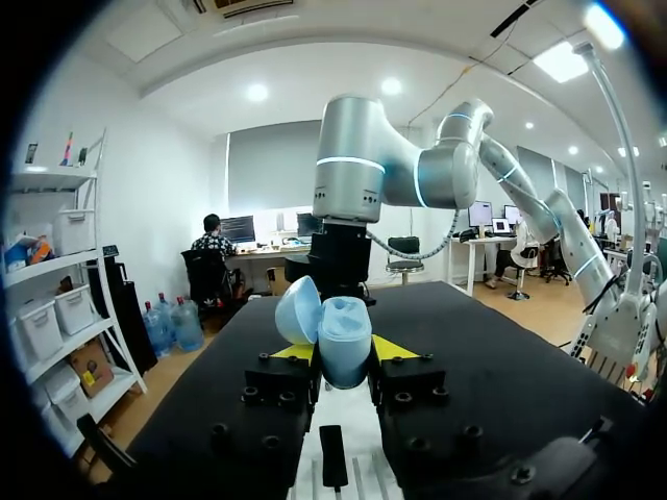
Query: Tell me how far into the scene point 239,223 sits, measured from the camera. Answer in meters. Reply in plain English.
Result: Maybe 2.5 meters.
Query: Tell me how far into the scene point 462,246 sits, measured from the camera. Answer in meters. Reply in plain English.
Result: Maybe 2.7 meters.
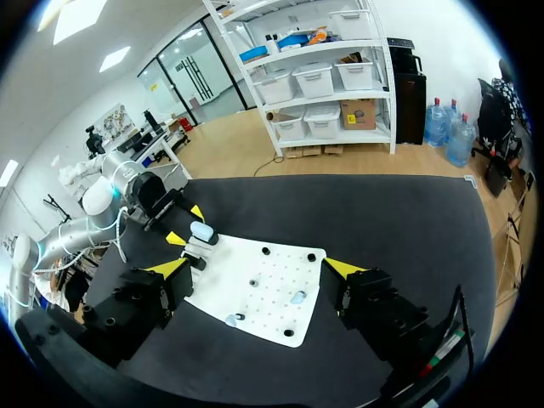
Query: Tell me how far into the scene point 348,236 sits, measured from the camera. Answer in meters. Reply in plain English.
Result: Maybe 0.3 meters.
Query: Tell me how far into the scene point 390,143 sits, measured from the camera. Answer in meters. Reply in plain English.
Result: Maybe 1.2 meters.
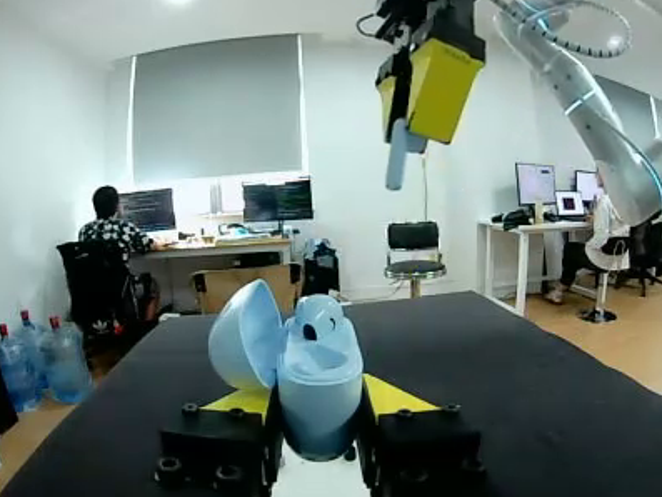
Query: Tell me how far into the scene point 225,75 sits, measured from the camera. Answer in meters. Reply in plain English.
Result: Maybe 2.7 meters.
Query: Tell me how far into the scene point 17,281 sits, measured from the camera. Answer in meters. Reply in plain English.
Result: Maybe 1.5 meters.
